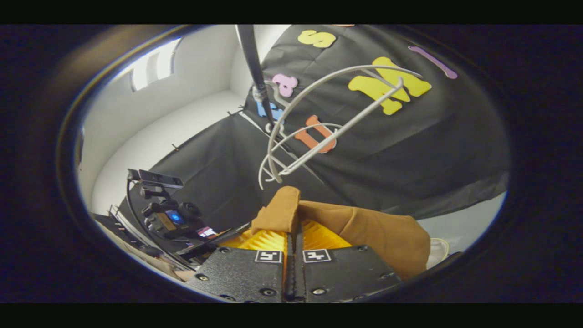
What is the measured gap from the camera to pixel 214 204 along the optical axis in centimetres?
126.7

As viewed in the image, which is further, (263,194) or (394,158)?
(263,194)

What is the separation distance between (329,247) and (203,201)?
1547 millimetres

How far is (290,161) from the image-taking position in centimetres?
102.3

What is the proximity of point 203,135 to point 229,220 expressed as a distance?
1003 millimetres

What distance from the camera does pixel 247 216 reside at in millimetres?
1310

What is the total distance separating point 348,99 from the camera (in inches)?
22.51

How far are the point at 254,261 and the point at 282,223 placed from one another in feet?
0.18

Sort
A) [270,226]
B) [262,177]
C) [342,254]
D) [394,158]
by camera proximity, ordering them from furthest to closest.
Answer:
[262,177] > [394,158] > [270,226] > [342,254]

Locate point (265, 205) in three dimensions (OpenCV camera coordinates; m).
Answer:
(-0.278, 0.370, 1.423)

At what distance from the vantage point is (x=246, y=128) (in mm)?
1044

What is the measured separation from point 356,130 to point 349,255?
78.3 cm

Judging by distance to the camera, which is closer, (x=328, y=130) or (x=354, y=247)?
(x=354, y=247)

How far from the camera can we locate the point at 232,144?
1.24 metres

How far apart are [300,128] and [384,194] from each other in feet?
2.52

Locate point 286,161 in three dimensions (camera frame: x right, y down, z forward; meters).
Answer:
(-0.039, -0.119, 1.037)

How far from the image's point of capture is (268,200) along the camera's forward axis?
1370mm

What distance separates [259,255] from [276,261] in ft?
0.04

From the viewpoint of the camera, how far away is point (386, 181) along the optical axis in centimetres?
73.2

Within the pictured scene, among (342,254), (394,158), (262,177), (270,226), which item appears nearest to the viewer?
(342,254)

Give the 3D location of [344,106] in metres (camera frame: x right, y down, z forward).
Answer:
(0.286, -0.423, 0.615)

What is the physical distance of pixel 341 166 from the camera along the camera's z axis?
861 mm

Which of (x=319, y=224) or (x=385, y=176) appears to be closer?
(x=319, y=224)
